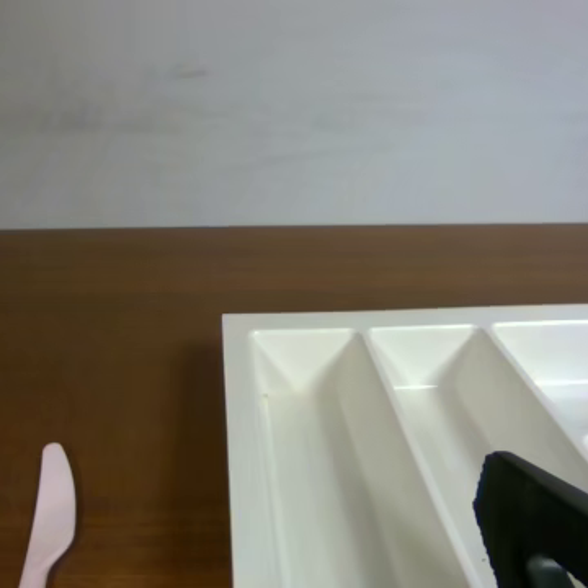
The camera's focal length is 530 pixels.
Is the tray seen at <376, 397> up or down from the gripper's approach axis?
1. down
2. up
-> 1
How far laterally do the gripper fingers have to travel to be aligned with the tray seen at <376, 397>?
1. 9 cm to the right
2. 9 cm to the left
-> 1
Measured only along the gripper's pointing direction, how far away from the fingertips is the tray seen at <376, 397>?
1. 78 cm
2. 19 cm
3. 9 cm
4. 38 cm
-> 2
